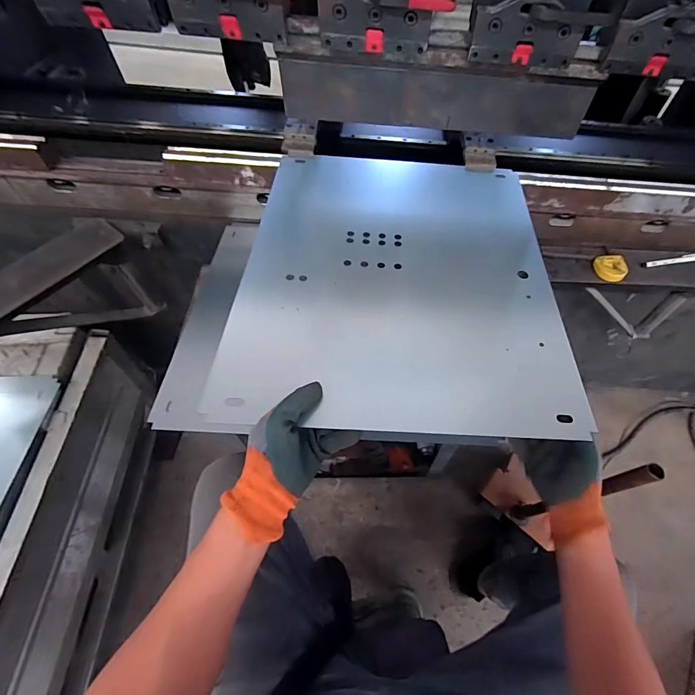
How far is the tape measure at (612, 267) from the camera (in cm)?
82.3
